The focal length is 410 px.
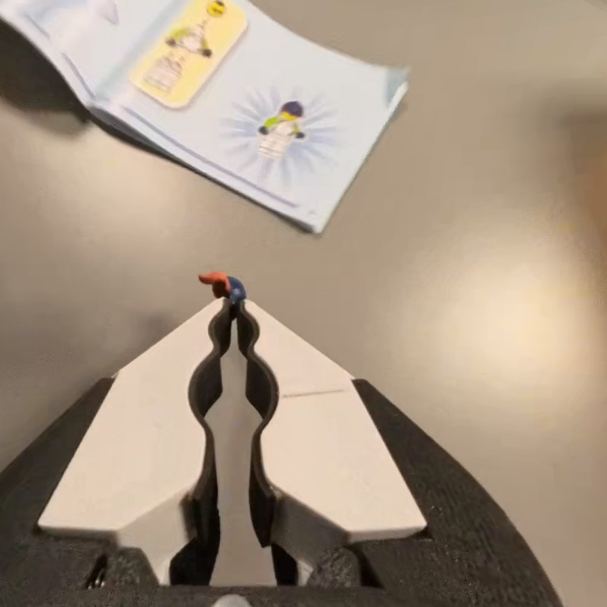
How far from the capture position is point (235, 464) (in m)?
0.16

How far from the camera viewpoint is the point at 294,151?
0.21 metres

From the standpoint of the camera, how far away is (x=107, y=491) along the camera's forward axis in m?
0.06

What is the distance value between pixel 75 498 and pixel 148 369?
0.04 m

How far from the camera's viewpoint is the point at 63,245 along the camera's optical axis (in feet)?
0.58

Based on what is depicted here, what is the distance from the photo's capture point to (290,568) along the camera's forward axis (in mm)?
148

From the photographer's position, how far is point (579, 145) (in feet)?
0.82

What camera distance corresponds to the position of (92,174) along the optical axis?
19.2 cm

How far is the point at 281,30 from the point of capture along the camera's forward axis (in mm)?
240

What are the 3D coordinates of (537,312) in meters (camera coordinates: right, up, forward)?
(0.106, -0.006, 0.210)

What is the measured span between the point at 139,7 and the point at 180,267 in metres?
0.14

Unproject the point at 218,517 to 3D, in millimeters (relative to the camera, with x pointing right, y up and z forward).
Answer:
(-33, -84, 149)

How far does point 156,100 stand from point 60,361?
138 millimetres

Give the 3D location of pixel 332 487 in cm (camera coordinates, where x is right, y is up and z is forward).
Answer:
(0.5, -3.2, 7.0)

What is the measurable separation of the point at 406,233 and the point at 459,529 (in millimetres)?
163

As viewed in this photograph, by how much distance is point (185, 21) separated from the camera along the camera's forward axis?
8.72 inches
